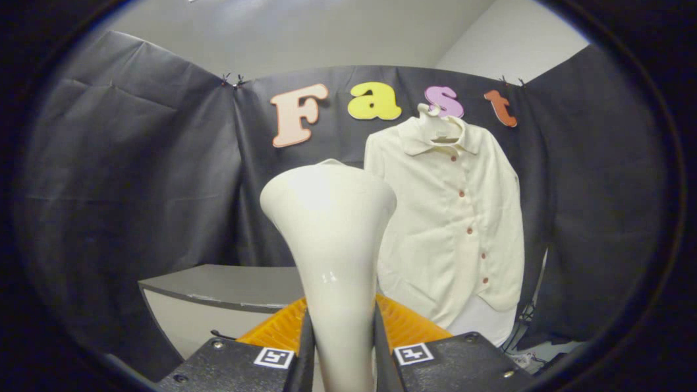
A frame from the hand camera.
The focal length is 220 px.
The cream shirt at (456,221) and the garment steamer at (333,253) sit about 41.0 cm from each other.
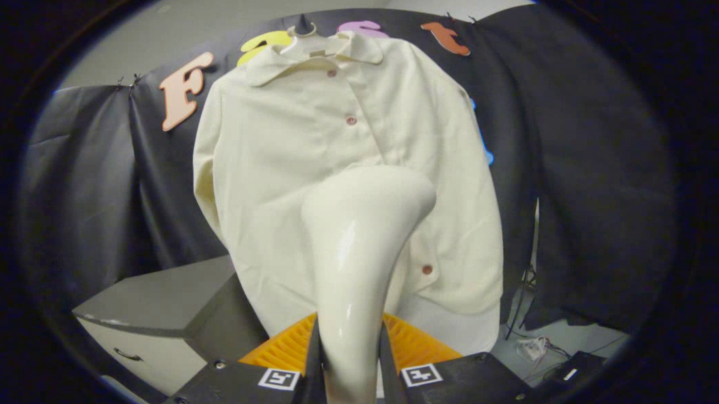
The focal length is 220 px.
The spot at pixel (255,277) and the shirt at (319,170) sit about 17.8 cm from each other.
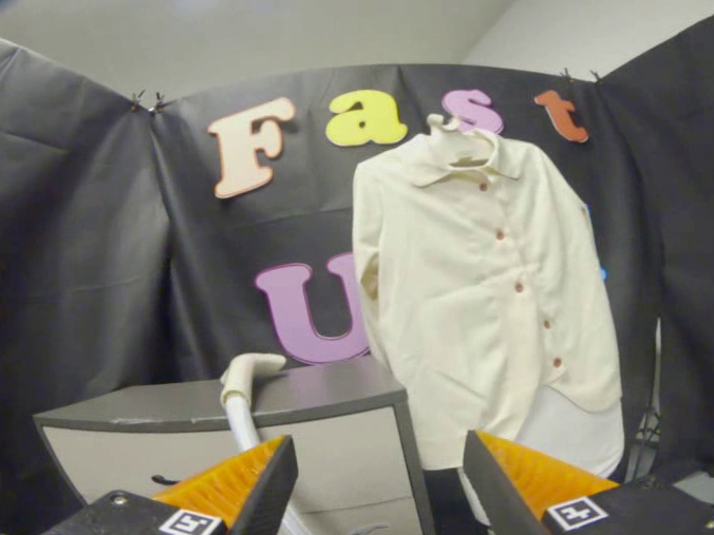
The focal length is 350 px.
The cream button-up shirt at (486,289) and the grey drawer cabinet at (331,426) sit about 34.8 cm from each other.
